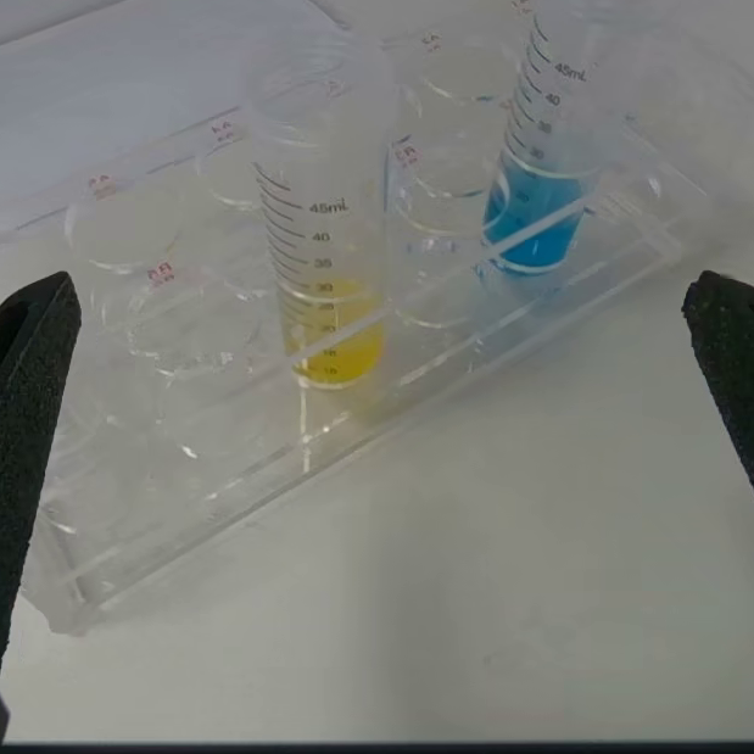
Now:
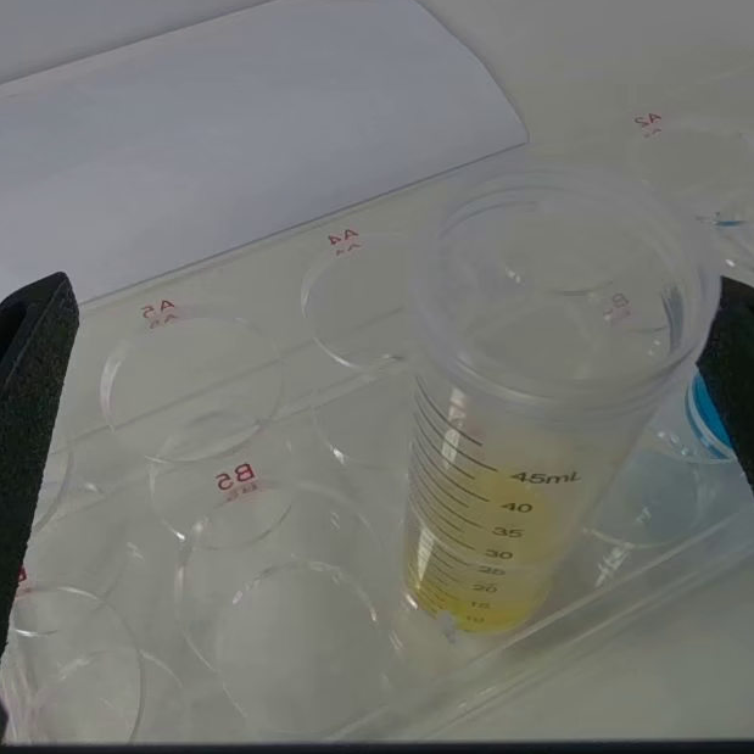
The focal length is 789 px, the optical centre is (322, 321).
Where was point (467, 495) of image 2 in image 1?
[294, 236]
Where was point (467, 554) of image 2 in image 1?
[307, 294]
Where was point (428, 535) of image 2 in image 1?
[286, 291]
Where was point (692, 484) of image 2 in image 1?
[497, 302]
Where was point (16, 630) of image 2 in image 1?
hidden
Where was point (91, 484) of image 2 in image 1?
hidden
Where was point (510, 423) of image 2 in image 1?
[299, 167]
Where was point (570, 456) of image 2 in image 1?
[337, 189]
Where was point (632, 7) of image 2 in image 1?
out of view
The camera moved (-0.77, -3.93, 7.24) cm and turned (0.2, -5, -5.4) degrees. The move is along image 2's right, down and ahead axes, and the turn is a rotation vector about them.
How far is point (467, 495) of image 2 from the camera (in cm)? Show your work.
Match in image 1: (294, 236)
Lens distortion: small
With the camera's turn undone = (294, 236) rotated by (-0.2, 5, 5.4) degrees = (371, 240)
Shift in y = 240 - 495 = -255 px
Pixels from centre = 240 - 321 = -81 px
Depth = (focal length × move down - pixels from centre × move ahead) / shift = (789 × (-3.93) - (-81) × 7.24) / (-255) = (-3100.77 - (-586.44)) / (-255) = -2514.33 / (-255) = 9.9 cm
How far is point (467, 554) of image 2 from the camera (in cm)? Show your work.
Match in image 1: (307, 294)
Lens distortion: small
With the camera's turn undone = (307, 294) rotated by (-0.2, 5, 5.4) degrees = (378, 299)
Shift in y = 299 - 554 = -255 px
Pixels from centre = 299 - 321 = -22 px
Depth = (focal length × move down - pixels from centre × move ahead) / shift = (789 × (-3.93) - (-22) × 7.24) / (-255) = (-3100.77 - (-159.28)) / (-255) = -2941.49 / (-255) = 11.5 cm
